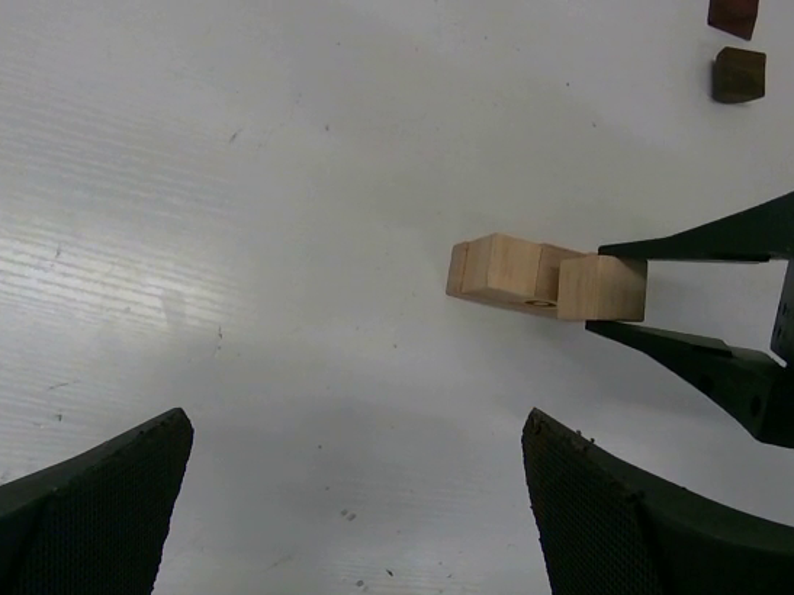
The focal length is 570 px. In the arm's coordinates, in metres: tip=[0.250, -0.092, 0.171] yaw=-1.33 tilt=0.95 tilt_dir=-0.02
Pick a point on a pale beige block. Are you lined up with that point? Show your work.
Pale beige block: at (600, 286)
Where the gripper would land if lowered vertically: (261, 389)
Error right in the picture ≈ 0.142 m
Error up in the picture ≈ 0.051 m
Picture right, in the arm's axes = (cos(yaw), sin(yaw)) = (cos(-1.33), sin(-1.33)) = (0.238, -0.971)
Picture up, in the arm's axes = (-sin(yaw), cos(yaw)) = (0.971, 0.238)
Move = error right × picture right + error up × picture up = 0.142 × (0.238, -0.971) + 0.051 × (0.971, 0.238) = (0.083, -0.126) m
Goal = tip + move = (0.250, -0.092) + (0.083, -0.126) = (0.333, -0.218) m
Length of the move = √(0.083² + (-0.126)²) = 0.151 m
Lined up (within 0.02 m)? 0.151 ≥ 0.02, so no
